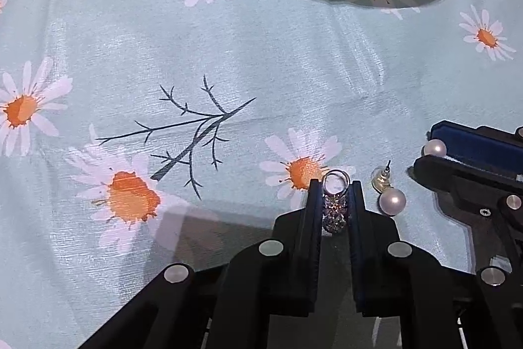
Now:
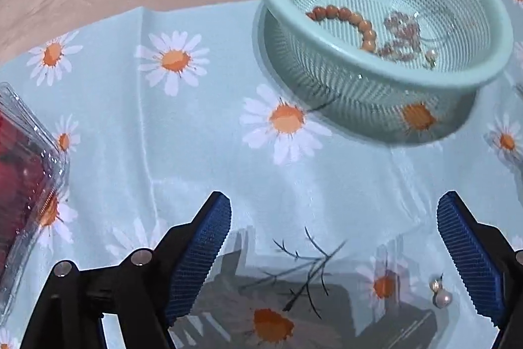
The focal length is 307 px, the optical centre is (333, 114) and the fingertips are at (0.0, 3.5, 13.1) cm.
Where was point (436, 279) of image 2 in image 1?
[381, 174]
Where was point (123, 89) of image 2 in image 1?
out of view
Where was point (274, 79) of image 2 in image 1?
out of view
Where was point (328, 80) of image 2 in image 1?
out of view
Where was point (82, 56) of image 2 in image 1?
out of view
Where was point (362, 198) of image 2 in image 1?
[286, 51]
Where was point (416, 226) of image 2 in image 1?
[359, 98]
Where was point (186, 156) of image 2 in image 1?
out of view
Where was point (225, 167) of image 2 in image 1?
[130, 11]
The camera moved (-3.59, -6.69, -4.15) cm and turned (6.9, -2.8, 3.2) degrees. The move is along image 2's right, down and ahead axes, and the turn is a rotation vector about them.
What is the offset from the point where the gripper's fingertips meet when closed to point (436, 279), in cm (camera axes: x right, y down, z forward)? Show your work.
In image 1: (381, 174)
Lens distortion: too large to triangulate
Depth by eye ≈ 17.3 cm
Right of the camera ≈ 6.8 cm
Down from the camera ≈ 10.9 cm
Offset = (right, down, depth) − fingertips = (6.8, 10.9, 17.3) − (0.0, 3.5, 13.1) = (6.8, 7.4, 4.2) cm
Between the fingers? no
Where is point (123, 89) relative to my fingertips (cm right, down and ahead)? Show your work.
In image 1: out of view, so can't triangulate
Depth by eye ≈ 18.2 cm
Right of the camera ≈ -15.0 cm
Down from the camera ≈ -1.8 cm
Offset = (right, down, depth) − fingertips = (-15.0, -1.8, 18.2) − (0.0, 3.5, 13.1) = (-15.0, -5.3, 5.1) cm
Between the fingers? no
